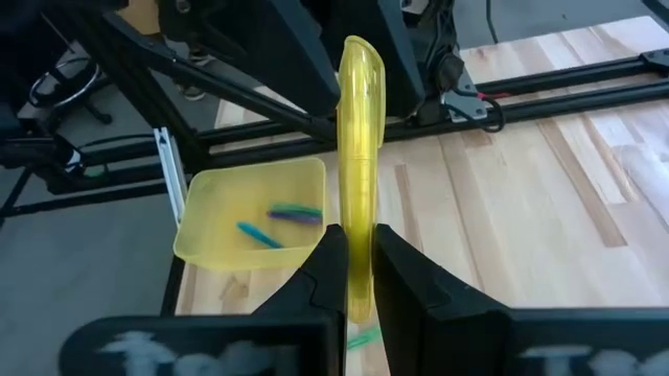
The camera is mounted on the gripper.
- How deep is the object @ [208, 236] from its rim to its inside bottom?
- 63 millimeters
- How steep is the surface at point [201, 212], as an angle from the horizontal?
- 85 deg
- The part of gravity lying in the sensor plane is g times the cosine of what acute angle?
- 55 deg
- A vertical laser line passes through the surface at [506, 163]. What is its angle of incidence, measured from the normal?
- 0 deg
